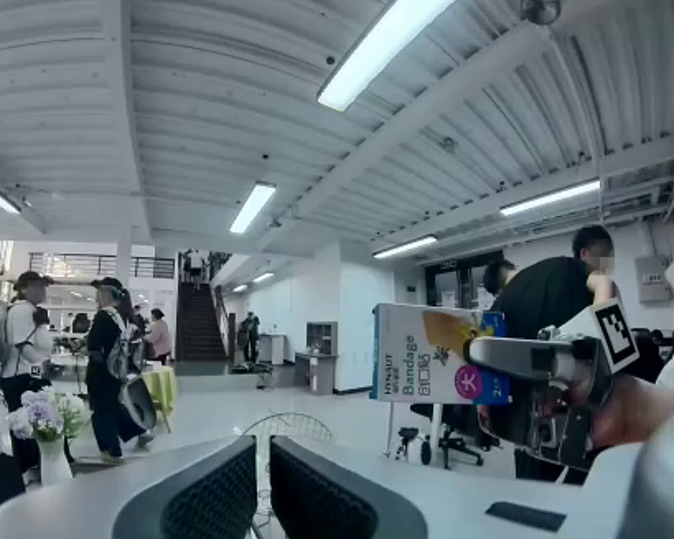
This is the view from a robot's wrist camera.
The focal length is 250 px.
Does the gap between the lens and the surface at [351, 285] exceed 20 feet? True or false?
False
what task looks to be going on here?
gripping and holding up a bandage box
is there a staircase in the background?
Yes, there's a dark staircase at the back of the room.
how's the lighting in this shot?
bright, cool overhead lighting
